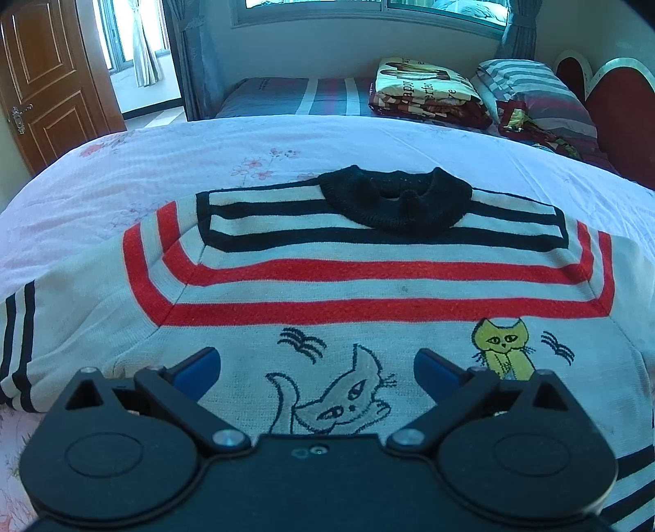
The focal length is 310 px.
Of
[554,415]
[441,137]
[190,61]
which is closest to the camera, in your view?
[554,415]

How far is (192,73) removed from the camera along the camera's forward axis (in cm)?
134.1

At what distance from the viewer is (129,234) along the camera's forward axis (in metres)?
0.244

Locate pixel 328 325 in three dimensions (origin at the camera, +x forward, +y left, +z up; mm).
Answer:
(195, -6, -31)

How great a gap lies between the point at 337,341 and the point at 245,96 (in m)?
1.494

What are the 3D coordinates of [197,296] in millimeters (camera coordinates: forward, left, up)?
(207, 86, -13)

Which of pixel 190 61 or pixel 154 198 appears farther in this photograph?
pixel 190 61

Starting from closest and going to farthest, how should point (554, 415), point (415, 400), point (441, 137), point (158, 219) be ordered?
point (554, 415)
point (415, 400)
point (158, 219)
point (441, 137)

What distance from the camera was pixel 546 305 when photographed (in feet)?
0.639

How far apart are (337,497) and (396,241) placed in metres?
0.218

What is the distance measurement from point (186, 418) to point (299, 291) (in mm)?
150

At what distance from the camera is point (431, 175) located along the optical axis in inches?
11.83

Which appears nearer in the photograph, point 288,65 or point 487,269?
point 487,269

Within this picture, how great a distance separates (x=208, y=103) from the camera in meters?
1.482

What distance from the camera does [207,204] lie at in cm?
26.9

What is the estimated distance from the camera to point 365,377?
0.564 ft

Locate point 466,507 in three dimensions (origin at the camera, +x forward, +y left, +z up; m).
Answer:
(0.038, -0.026, -0.041)

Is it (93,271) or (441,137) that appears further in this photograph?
(441,137)

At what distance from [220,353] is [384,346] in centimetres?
10.2

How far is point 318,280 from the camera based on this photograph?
0.720 feet

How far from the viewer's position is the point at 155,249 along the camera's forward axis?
0.778ft

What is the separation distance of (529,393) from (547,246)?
23.4cm

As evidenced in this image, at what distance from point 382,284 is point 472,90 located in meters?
1.263
